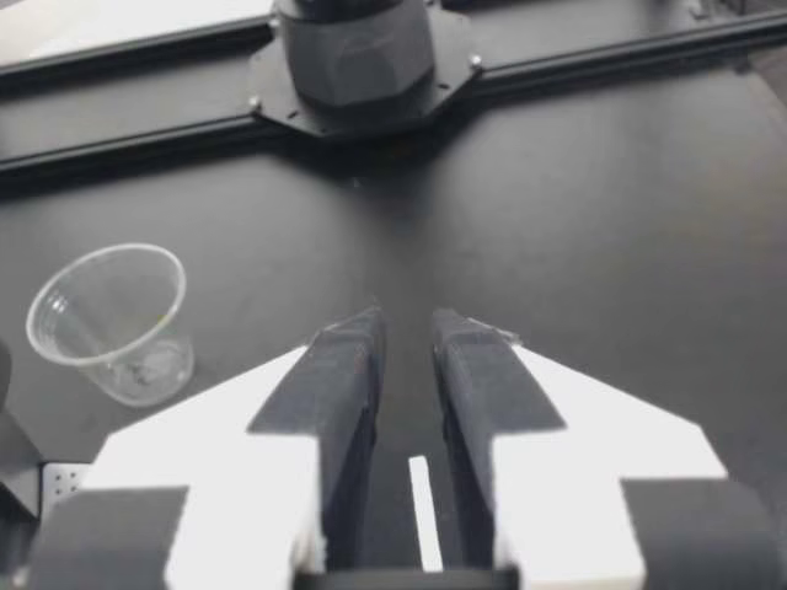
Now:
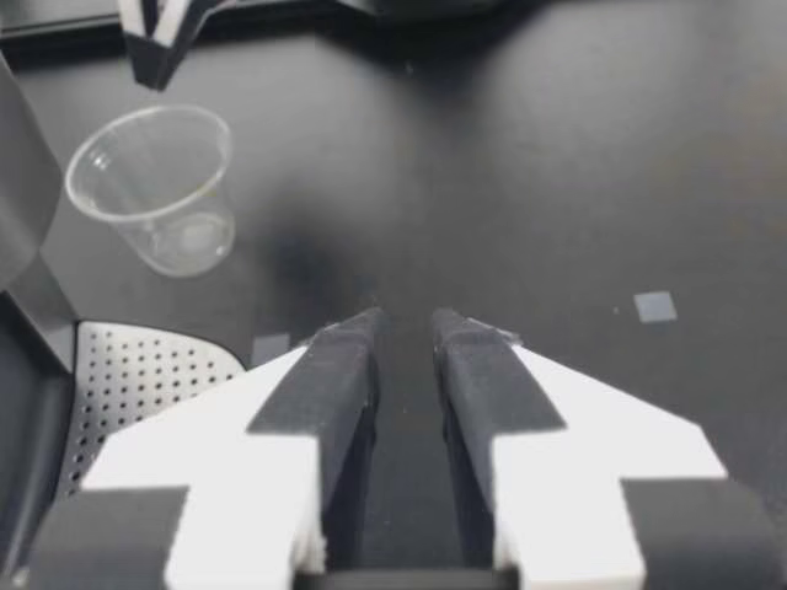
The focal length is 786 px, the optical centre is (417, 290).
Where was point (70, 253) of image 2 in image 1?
[36, 390]
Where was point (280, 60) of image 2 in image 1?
[234, 183]
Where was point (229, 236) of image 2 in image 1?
[189, 361]
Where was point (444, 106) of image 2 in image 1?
[391, 218]
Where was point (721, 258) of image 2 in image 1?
[660, 353]
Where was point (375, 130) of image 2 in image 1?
[327, 247]
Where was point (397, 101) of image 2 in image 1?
[347, 216]
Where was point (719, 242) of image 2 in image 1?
[658, 337]
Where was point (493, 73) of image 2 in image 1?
[436, 182]
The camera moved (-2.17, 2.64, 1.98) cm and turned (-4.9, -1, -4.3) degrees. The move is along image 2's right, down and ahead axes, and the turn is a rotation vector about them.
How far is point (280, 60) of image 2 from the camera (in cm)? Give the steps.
Match in image 1: (234, 183)
Lens distortion: small
Corrected for the turn = (234, 183) rotated by (4.9, 1, 4.3) degrees = (257, 101)
Shift in y = 101 - 60 = 41 px
Pixels from centre = 101 - 290 = -189 px
Depth = (focal length * move down - pixels from centre * move ahead) / shift = (786 * 2.64 - (-189) * 1.98) / 41 = (2075.04 - (-374.22)) / 41 = 2449.26 / 41 = 59.7 cm
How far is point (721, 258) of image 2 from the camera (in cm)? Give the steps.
Match in image 1: (660, 353)
Lens distortion: small
Corrected for the turn = (660, 353) rotated by (4.9, 1, 4.3) degrees = (671, 304)
Shift in x = 671 - 721 = -50 px
Pixels from centre = 671 - 417 = 254 px
Depth = (focal length * move right - pixels from centre * move ahead) / shift = (786 * (-2.17) - 254 * 1.98) / (-50) = (-1705.62 - 502.92) / (-50) = -2208.54 / (-50) = 44.2 cm
